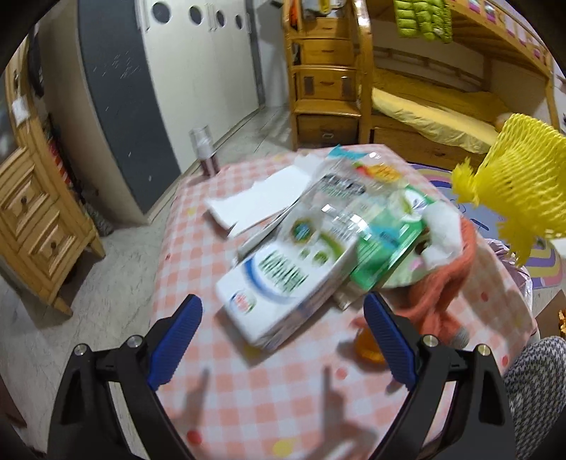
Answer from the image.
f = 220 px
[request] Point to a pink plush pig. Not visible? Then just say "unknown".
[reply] unknown
[request] Can you tell if the point at (x=322, y=354) is closer to the camera than the point at (x=296, y=131)? Write 1 for yes and 0 for no.
[reply] 1
[request] Locate a folded white paper with one point. Not visible? Then just say "unknown".
[reply] (x=258, y=202)
[request] Give me the range from the camera to the pink checked tablecloth located at (x=248, y=389). (in cm) Use a full sentence. Not visible? Then just say "unknown".
[reply] By my estimate, the pink checked tablecloth located at (x=248, y=389) is 14 cm from the camera.
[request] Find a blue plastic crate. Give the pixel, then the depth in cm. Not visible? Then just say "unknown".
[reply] unknown
